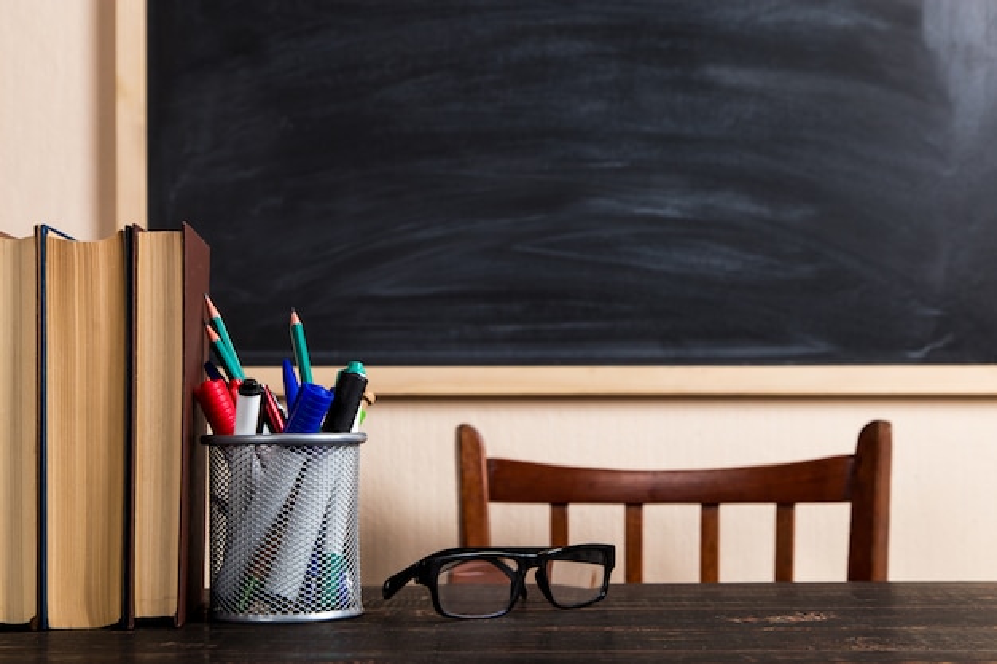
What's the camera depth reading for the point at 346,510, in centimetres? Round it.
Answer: Looks like 94 cm.
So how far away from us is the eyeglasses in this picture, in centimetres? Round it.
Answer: Looks like 97 cm.
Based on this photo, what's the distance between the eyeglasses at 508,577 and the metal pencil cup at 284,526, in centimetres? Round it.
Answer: It's about 14 cm.
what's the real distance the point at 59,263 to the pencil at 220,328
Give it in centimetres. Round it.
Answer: 10 cm
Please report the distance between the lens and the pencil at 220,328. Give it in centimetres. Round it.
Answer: About 97 cm.
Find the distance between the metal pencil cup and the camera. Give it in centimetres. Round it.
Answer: 91 cm.
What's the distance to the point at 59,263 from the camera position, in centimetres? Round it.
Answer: I'd estimate 92 cm.
